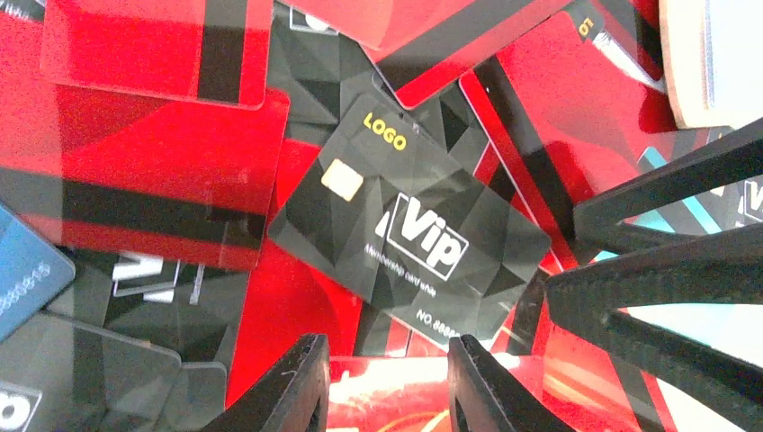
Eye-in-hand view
<question>If the robot finishes with the red VIP card located at (173,49) and moves on to the black VIP card located at (390,220), is its sideways motion in the image to the left or right?
(a) left (b) right</question>
<answer>(b) right</answer>
<question>If this photo were placed immediately to the left of another photo, would the red VIP card located at (173,49) be closer to the join than to this photo's outer edge?
(a) yes (b) no</question>
<answer>(b) no</answer>
<question>If you spun the picture half a turn, which of the black VIP card located at (390,220) or the red VIP card located at (173,49) would sit higher in the frame?
(a) the red VIP card (b) the black VIP card</question>
<answer>(b) the black VIP card</answer>
